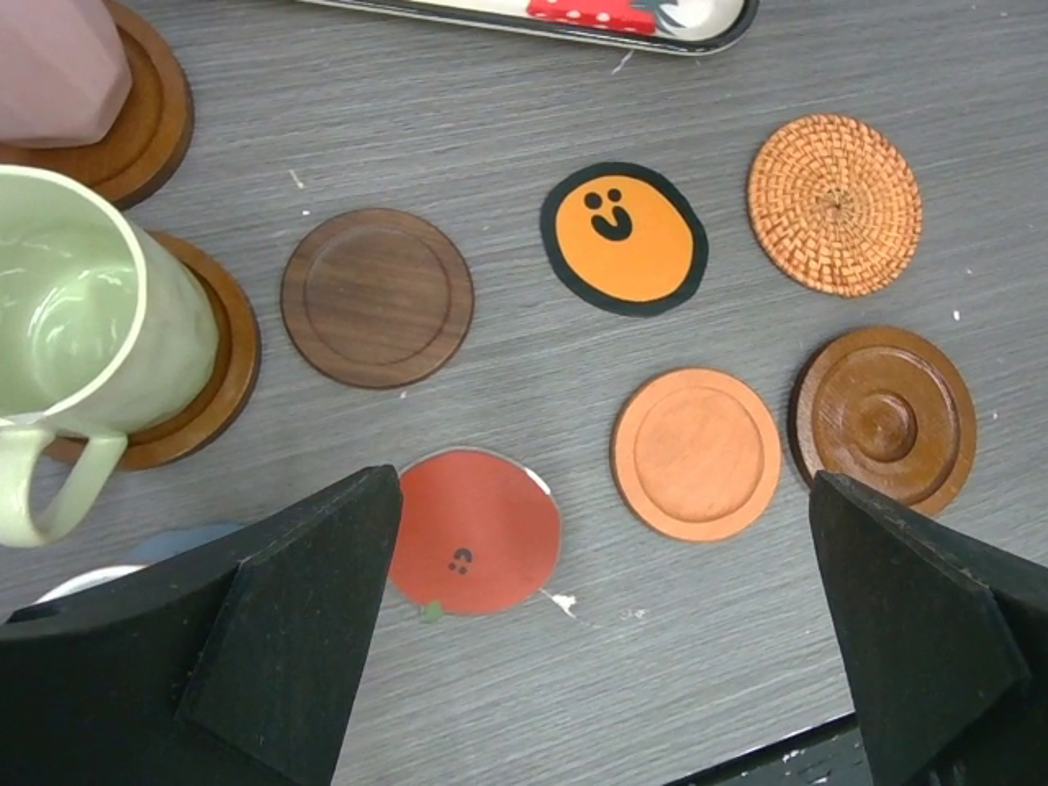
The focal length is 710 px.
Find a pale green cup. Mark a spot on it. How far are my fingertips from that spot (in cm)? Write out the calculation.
Where the fingertips would meet: at (600, 482), depth ≈ 14.9 cm
Pale green cup: at (67, 320), depth ≈ 30.5 cm
Ahead = object depth - fingertip depth = 30.5 - 14.9 = 15.6 cm
Right of the fingertips ≈ -23.5 cm
Down from the fingertips ≈ -5.1 cm
Distance = √(ahead² + right² + down²) = √(15.6² + (-23.5)² + (-5.1)²) = 28.7 cm
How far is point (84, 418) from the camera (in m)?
0.247
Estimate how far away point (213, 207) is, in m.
0.336
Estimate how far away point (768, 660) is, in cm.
36.4
